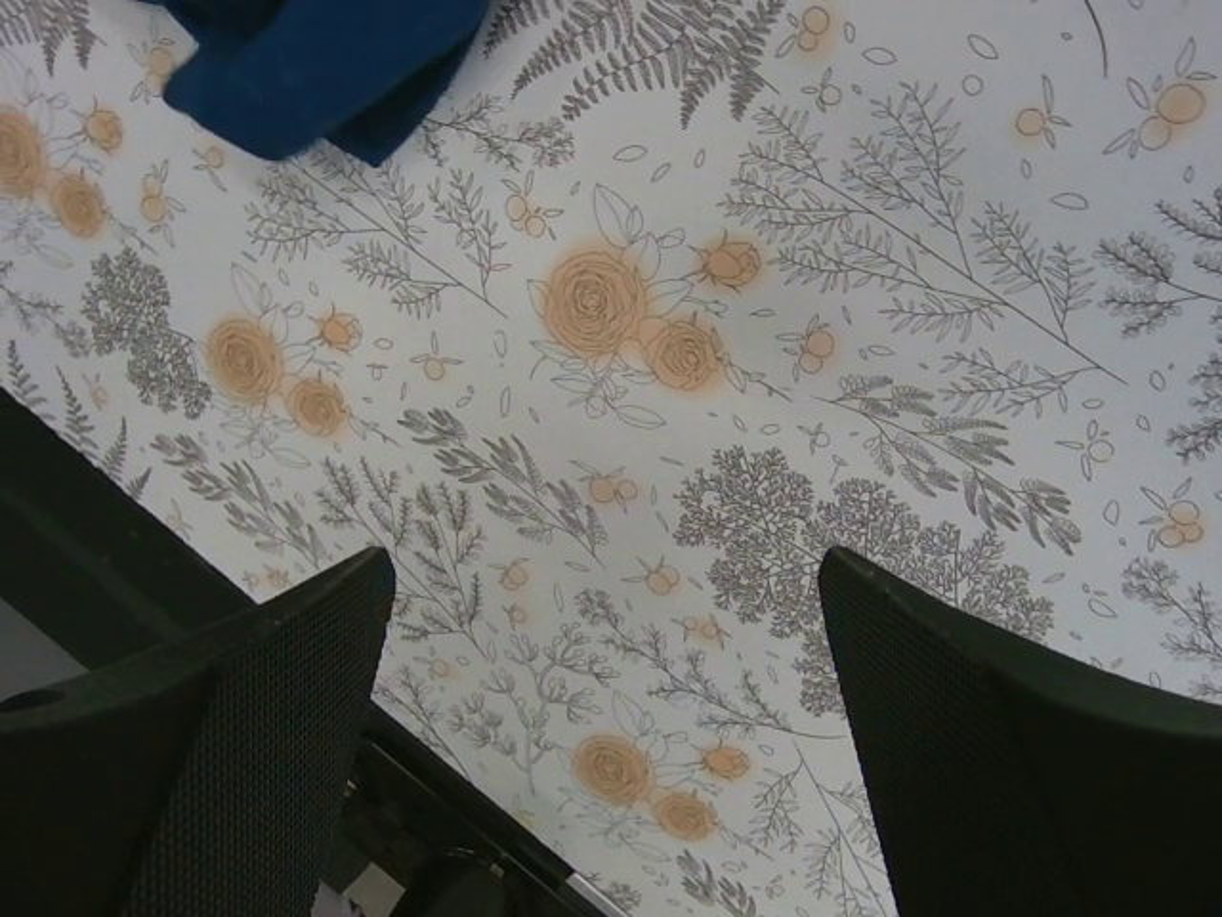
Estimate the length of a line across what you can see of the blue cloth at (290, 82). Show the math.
Physical span: about 9.6 cm
Edges: (170, 82), (449, 82)
Apparent span = 449 - 170 = 279 px
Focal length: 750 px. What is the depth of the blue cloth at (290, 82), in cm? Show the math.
Distance = focal length * physical span / apparent span = 750 * 9.6 / 279 = 25.8 cm
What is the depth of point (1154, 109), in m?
0.236
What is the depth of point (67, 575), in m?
0.417
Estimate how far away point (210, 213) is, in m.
0.329
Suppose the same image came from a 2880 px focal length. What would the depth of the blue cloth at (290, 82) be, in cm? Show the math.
Distance = focal length * physical span / apparent span = 2880 * 9.6 / 279 = 99.1 cm
